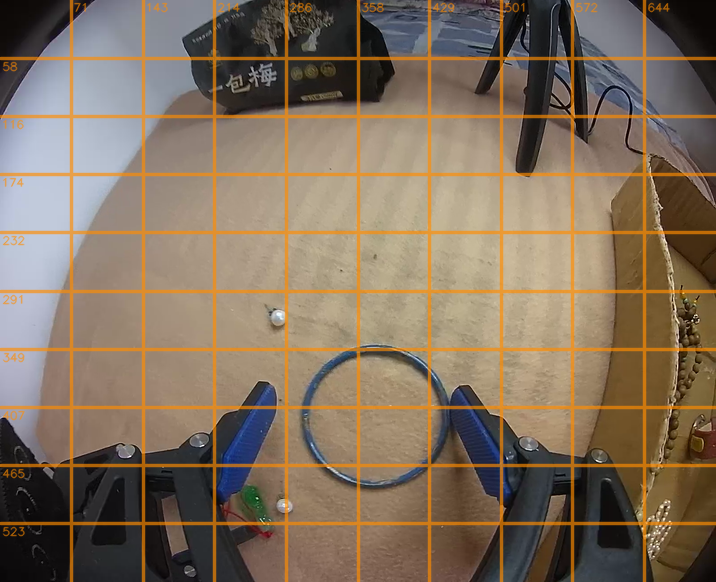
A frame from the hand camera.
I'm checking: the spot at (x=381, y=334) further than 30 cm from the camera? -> No
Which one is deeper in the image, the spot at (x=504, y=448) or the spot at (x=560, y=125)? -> It's the spot at (x=560, y=125).
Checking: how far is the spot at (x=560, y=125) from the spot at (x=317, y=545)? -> Best guess: 37.8 cm.
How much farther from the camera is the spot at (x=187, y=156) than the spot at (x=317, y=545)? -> It's 14.7 cm deeper.
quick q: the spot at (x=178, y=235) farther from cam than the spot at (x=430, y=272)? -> Yes
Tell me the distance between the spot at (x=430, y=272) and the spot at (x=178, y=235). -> About 21.1 cm.
